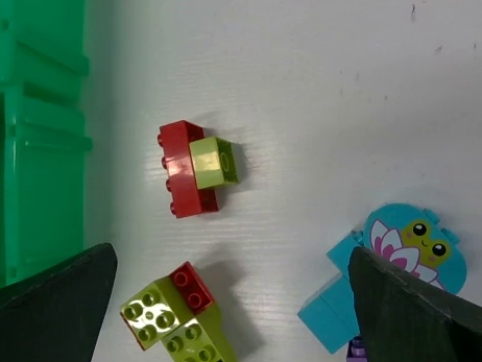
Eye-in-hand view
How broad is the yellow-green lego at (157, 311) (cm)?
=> In reality, the yellow-green lego at (157, 311) is 4cm wide.
